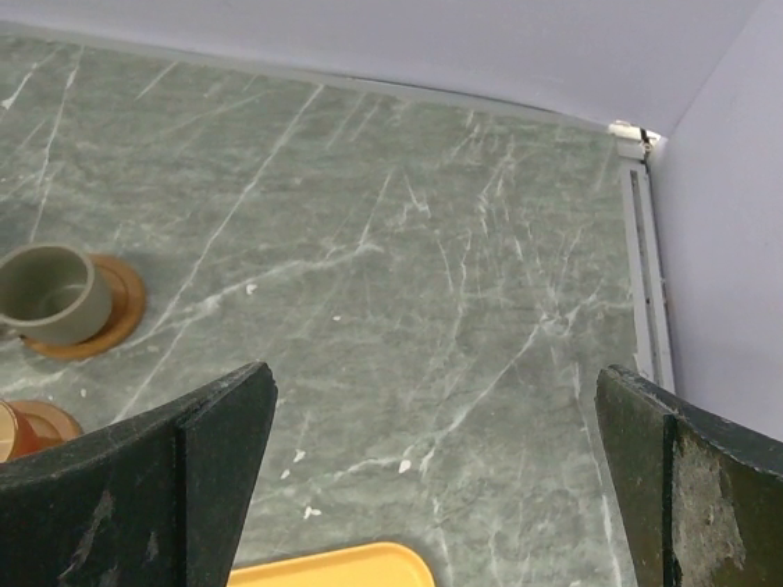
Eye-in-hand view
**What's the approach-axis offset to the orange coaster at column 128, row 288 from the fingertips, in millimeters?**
approximately 204mm

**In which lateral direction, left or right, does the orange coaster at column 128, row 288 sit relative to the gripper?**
left

